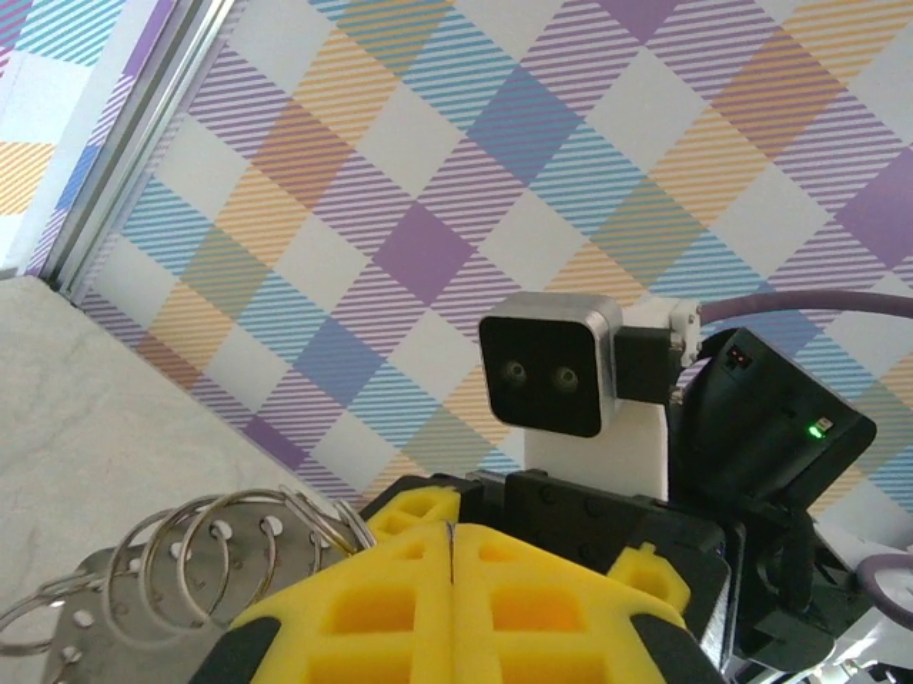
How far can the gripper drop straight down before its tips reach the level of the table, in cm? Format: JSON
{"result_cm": 38.6}

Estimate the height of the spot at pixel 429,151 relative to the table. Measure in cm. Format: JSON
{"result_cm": 38.7}

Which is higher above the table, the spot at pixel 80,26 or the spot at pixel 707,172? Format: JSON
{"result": "spot at pixel 707,172"}

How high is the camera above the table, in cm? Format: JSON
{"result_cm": 43.9}

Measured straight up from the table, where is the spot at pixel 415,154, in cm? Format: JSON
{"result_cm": 37.5}

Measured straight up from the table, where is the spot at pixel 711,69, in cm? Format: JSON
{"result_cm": 62.4}

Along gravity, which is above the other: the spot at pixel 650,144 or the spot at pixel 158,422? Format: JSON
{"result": "spot at pixel 650,144"}

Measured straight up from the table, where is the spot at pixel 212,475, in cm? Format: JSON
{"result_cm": 0.0}

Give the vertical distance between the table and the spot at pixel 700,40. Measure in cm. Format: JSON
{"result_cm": 63.6}

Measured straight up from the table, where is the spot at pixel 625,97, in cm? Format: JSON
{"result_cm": 55.4}

